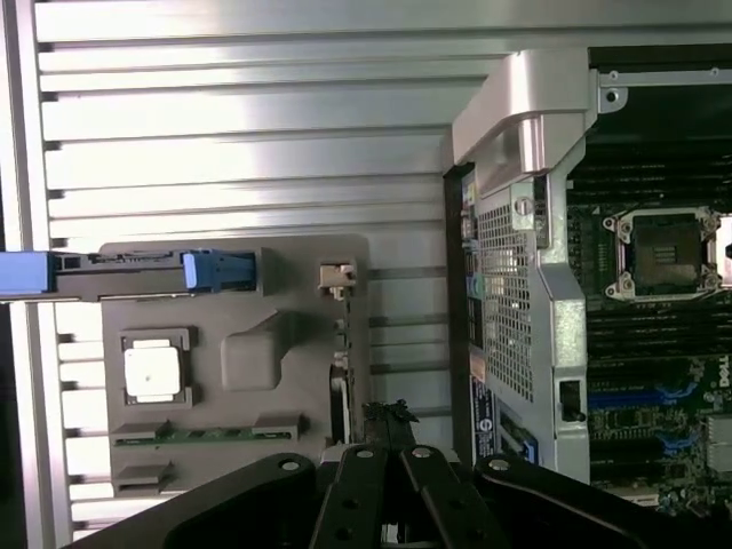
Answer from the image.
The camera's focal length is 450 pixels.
**What's the distance to the spot at (451,309) from the camera position in metres? Leave out the unit.**
0.366

**So how far away from us is the spot at (108,165) in this picture in metres? Leave out the unit.**
0.372

**what's the real distance the spot at (376,22) to the spot at (472,18)
[metres] Leave out the unit.**
0.080

